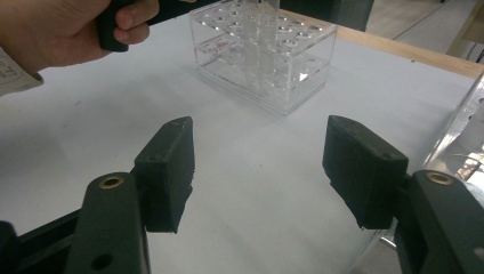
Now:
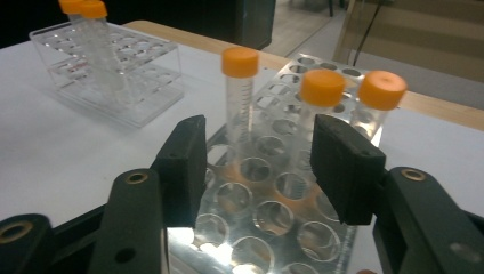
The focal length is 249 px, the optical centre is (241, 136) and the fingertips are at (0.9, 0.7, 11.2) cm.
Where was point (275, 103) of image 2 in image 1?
out of view
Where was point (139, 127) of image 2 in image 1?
[285, 115]
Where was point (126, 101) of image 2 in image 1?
[273, 85]
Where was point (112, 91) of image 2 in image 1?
[259, 74]
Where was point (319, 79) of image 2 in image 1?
out of view
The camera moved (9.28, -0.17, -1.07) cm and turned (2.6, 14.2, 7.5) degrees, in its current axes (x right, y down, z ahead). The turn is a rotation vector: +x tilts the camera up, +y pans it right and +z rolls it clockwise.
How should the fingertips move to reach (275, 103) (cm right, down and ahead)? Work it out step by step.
Same point in image 1: out of view, so can't triangulate
Depth by eye ~ 20.2 cm
Right of the camera = (x - centre x) * depth / focal length = (275 - 241) * 20.2 / 249 = 2.8 cm
Down from the camera = (y - centre y) * depth / focal length = (103 - 136) * 20.2 / 249 = -2.7 cm
From the fingertips = (right, down, depth) - fingertips = (2.8, -2.7, 20.2) - (0.9, 0.7, 11.2) = (1.9, -3.4, 9.0) cm
Between the fingers? no
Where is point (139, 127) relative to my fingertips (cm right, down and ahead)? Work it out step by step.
Same point in image 1: (285, 115)
Lens distortion: small
With the camera's turn undone = (285, 115) rotated by (-2.6, -14.2, -7.5) degrees = (221, 125)
Disparity in x = 221 - 139 = 82 px
Pixels from centre = 221 - 241 = -20 px
Depth = (focal length * move right - pixels from centre * move ahead) / disparity = (249 * 9.28 - (-20) * (-1.07)) / 82 = (2310.72 - 21.4) / 82 = 2289.32 / 82 = 27.9 cm
Right of the camera = (x - centre x) * depth / focal length = (139 - 241) * 27.9 / 249 = -11.4 cm
Down from the camera = (y - centre y) * depth / focal length = (127 - 136) * 27.9 / 249 = -1.0 cm
From the fingertips = (right, down, depth) - fingertips = (-11.4, -1.0, 27.9) - (0.9, 0.7, 11.2) = (-12.3, -1.7, 16.7) cm
Between the fingers? no
